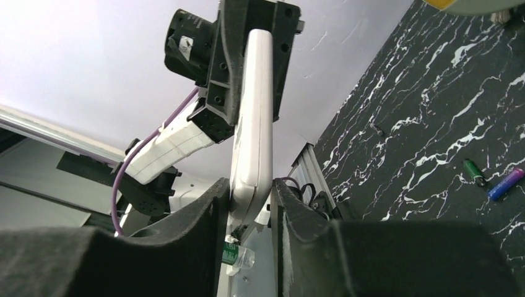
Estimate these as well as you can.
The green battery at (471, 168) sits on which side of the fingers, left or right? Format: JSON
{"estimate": "right"}

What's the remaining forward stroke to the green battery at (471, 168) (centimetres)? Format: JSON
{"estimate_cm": 11.4}

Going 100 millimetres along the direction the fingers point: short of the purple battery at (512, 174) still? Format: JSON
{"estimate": false}

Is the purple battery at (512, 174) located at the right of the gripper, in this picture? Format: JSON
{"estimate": true}

